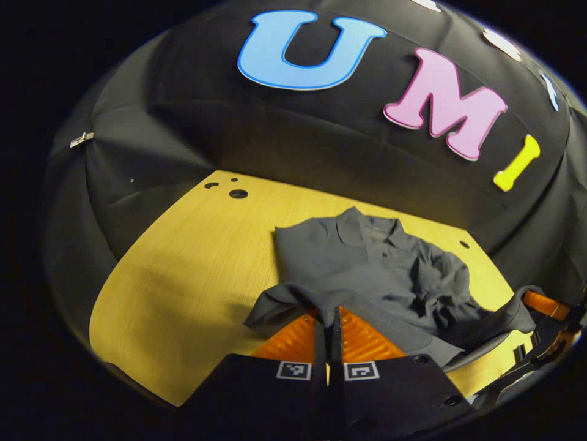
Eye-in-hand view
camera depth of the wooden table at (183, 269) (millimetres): 297
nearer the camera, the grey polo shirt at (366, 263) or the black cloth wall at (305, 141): grey polo shirt
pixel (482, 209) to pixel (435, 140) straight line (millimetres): 435
